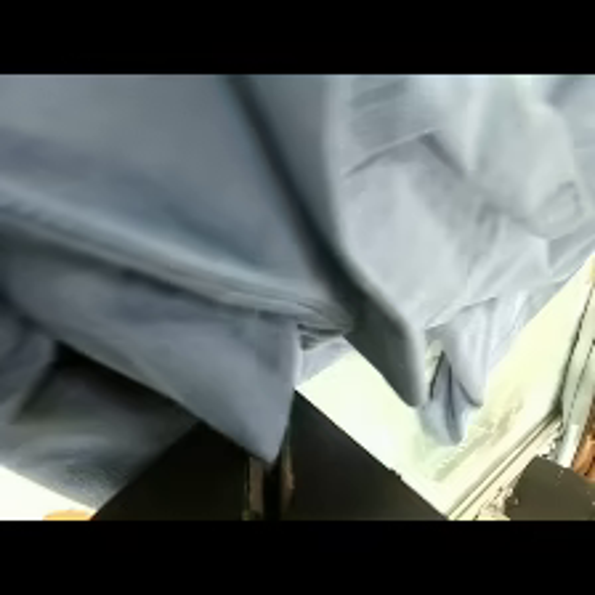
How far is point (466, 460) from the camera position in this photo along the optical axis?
0.516 metres

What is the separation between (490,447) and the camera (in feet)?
1.832

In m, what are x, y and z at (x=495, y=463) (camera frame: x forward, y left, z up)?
(0.591, -0.202, -0.144)

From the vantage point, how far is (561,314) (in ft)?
1.931

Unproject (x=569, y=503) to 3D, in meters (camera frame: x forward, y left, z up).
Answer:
(0.613, -0.281, -0.188)

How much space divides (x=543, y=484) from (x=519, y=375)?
0.156m

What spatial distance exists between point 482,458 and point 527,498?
0.127 m

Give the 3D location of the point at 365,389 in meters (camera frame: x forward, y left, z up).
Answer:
(0.336, -0.046, -0.043)

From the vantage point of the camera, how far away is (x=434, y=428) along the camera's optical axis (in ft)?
1.403

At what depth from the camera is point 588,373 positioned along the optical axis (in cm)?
69.8

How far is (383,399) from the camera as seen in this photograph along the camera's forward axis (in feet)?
1.178

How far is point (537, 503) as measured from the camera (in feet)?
2.057

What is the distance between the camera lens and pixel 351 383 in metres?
0.322

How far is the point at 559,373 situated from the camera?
665 mm

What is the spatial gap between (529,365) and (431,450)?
0.174m

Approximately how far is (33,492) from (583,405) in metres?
0.681
